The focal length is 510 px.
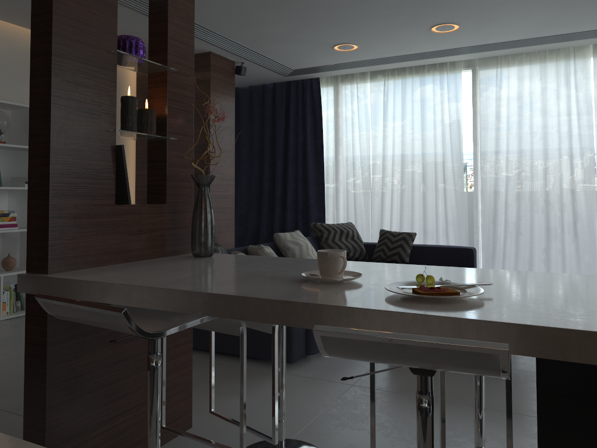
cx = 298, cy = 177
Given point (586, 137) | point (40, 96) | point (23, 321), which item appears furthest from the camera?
point (586, 137)

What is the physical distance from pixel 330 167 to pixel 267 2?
9.58ft

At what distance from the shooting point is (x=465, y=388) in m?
2.71

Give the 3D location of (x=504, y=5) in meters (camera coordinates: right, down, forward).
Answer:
(1.66, -1.39, 4.15)

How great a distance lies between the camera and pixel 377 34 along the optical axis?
16.0 ft

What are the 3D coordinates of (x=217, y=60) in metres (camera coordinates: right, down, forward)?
(-0.87, -1.26, 5.53)

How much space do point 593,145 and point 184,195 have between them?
4.60m

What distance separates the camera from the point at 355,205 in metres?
6.38

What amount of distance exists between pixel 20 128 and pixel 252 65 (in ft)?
8.35

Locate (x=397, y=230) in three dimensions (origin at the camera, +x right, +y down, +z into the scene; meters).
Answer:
(1.19, 0.63, 6.19)

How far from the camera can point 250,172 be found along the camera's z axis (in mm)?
7075

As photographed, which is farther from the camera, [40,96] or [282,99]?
[282,99]

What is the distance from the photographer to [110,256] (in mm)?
1869

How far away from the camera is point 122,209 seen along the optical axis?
75.8 inches

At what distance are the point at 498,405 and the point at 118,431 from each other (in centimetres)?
175

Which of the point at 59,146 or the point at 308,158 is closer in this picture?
the point at 59,146

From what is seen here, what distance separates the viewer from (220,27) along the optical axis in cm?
466

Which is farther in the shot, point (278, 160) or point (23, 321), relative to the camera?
point (278, 160)

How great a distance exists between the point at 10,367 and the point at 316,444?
2041 millimetres

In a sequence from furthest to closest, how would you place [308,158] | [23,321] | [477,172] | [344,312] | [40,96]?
[308,158] → [477,172] → [23,321] → [40,96] → [344,312]

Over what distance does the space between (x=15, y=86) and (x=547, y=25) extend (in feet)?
15.9

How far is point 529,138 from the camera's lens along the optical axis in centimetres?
550

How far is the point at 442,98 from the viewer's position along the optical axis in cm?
594
